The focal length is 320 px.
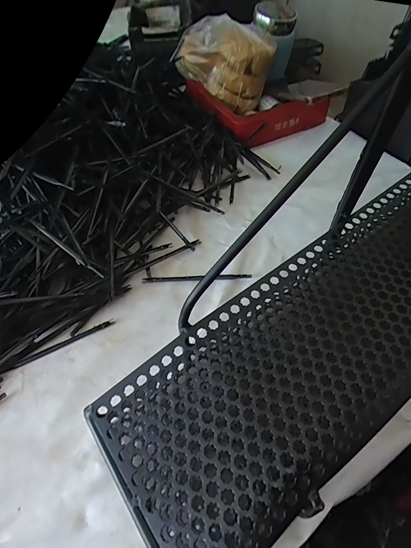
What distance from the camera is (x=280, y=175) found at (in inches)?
19.39

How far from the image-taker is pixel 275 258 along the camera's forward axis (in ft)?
1.326

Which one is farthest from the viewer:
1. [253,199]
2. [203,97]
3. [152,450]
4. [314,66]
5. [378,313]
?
[314,66]

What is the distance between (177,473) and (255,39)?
22.79 inches

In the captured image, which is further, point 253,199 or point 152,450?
point 253,199

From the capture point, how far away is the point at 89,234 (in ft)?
1.258

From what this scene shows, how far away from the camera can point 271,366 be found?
24.1 cm

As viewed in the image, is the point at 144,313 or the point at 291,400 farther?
the point at 144,313

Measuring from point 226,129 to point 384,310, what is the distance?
1.305 ft

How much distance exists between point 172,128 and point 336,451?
50.0 cm

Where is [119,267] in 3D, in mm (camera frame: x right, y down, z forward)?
(-103, -7, 384)

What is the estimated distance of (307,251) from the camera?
302 millimetres

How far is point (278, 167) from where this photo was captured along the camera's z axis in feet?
1.666

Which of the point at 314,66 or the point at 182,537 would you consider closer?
the point at 182,537

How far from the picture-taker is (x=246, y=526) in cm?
18.8

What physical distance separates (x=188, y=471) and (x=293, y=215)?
13.65 inches

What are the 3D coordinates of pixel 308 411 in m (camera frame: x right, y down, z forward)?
(0.070, 0.095, 0.220)

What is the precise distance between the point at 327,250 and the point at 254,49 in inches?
14.79

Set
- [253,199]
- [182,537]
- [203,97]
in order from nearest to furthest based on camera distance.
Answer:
[182,537]
[253,199]
[203,97]

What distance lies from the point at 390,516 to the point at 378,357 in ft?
0.414

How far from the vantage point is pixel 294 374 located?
23.6cm

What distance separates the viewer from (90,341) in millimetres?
347

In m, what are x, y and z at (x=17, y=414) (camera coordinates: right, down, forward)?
(-0.182, 0.136, 0.309)
